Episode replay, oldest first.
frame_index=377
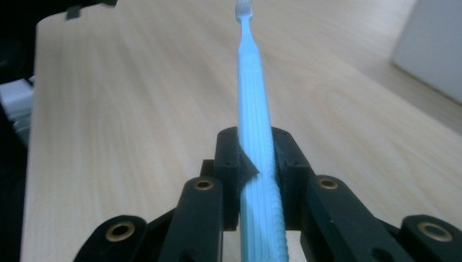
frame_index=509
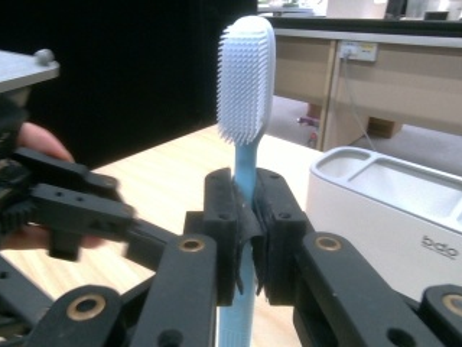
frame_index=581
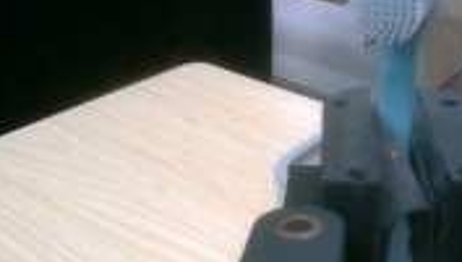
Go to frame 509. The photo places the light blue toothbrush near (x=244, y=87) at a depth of eight centimetres.
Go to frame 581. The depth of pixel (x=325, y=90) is two hundred three centimetres.
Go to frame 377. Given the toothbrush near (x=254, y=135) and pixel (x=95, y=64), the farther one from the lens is pixel (x=95, y=64).
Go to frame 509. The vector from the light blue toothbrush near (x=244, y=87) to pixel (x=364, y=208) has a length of twenty centimetres.
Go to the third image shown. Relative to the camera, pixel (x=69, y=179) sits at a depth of fifty centimetres.
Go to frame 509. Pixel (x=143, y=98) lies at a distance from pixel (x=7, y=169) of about one hundred twenty-seven centimetres.
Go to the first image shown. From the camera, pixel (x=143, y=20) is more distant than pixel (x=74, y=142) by fourteen centimetres.
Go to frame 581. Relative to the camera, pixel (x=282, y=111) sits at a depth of fifty-eight centimetres.
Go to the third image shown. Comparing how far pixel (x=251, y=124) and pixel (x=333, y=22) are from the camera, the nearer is pixel (x=251, y=124).
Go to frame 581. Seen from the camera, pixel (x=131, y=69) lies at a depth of one hundred fifty-six centimetres.
